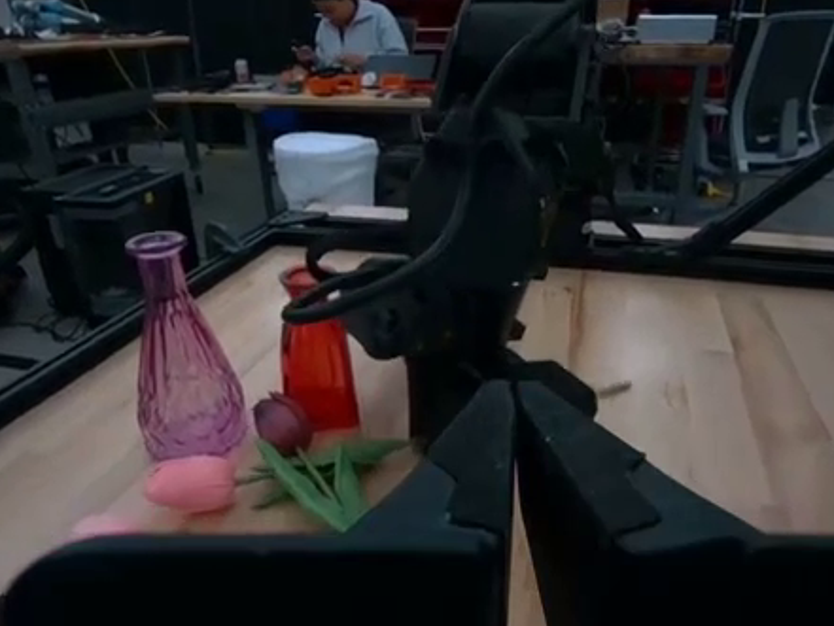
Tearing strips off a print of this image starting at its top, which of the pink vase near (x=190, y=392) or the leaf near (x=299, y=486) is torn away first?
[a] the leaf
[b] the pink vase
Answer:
[b] the pink vase
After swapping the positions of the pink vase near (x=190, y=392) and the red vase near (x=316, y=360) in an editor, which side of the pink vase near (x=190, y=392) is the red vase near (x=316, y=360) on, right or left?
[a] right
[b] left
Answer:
[b] left
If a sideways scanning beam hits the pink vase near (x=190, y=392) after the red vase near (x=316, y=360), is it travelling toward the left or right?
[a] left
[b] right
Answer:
[a] left
